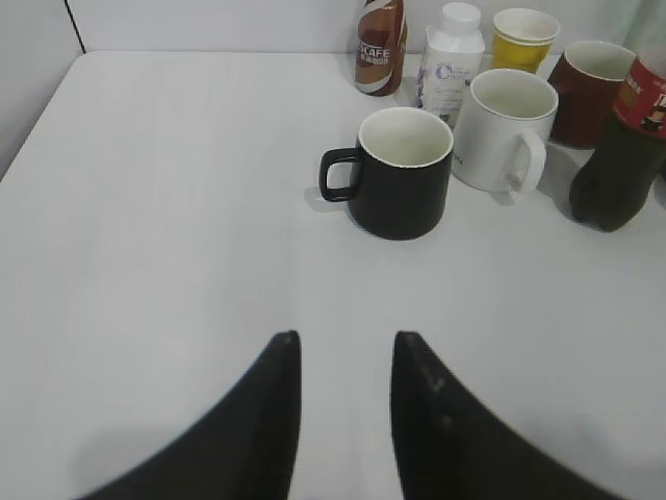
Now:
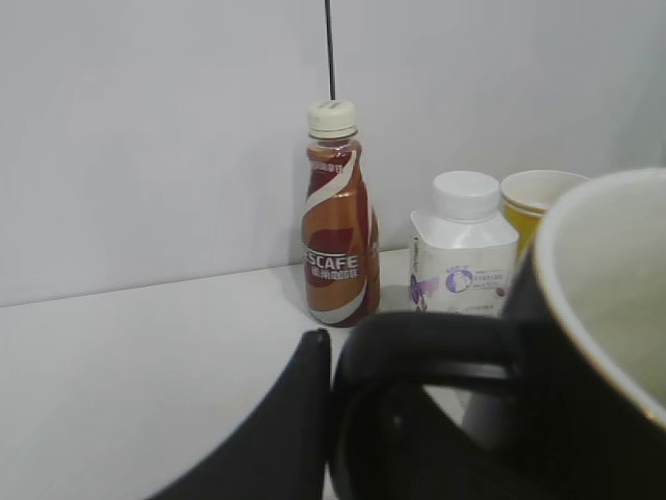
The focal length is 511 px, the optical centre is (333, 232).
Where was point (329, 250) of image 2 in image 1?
[373, 43]
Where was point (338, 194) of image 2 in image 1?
[385, 6]
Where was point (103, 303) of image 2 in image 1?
[226, 59]
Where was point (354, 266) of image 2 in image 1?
[387, 56]
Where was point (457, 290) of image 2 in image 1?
[442, 77]
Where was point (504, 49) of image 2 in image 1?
out of view
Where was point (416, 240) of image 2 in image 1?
[426, 43]
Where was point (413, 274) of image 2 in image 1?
[421, 65]
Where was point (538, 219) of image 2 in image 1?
[508, 42]
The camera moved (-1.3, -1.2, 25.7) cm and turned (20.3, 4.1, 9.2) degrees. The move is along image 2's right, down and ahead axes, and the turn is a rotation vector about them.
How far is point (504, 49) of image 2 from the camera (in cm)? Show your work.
Match in image 1: out of view, so can't triangulate
Depth ~ 40.8 cm
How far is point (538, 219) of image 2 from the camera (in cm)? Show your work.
Match in image 1: (508, 42)
Lens distortion: small
Without the rotation = (508, 42) rotated by (-20.3, -4.1, -9.2) degrees = (442, 212)
Disparity in x = 442 - 538 = -96 px
Pixels from centre = 442 - 333 = 109 px
Depth = (focal length * move right - pixels from centre * move ahead) / disparity = (511 * (-1.3) - 109 * 25.7) / (-96) = (-664.3 - 2801.3) / (-96) = -3465.6 / (-96) = 36.1 cm
